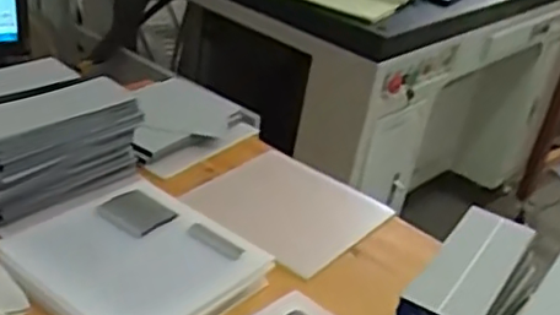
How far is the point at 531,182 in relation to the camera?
2.765 meters

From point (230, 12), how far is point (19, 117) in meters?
1.103

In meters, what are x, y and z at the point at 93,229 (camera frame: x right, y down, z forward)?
(-0.149, 0.058, 0.580)

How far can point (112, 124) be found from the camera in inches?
26.33

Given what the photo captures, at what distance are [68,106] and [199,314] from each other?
233 mm

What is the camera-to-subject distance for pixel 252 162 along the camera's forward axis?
2.526ft

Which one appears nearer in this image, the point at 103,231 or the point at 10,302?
the point at 10,302

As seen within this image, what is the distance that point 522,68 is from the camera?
2130 millimetres

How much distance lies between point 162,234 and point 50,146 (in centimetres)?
12.4

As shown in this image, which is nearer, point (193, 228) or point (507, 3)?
point (193, 228)

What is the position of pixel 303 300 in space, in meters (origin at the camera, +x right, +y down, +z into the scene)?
(0.018, 0.108, 0.554)

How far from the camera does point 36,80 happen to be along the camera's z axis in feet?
2.253

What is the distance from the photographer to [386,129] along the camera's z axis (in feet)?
5.048

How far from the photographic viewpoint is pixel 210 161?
0.775m

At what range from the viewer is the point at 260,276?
23.23 inches

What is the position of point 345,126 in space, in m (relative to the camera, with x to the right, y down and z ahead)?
(0.134, -0.063, 1.516)

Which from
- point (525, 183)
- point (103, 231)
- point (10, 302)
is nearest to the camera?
point (10, 302)

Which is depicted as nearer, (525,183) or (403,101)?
(403,101)

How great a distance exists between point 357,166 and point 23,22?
807 mm

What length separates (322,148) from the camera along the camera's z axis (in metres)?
1.568

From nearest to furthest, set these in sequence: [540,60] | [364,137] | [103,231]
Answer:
[103,231]
[364,137]
[540,60]

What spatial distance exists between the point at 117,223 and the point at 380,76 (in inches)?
36.41

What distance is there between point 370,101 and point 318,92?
12.1 cm
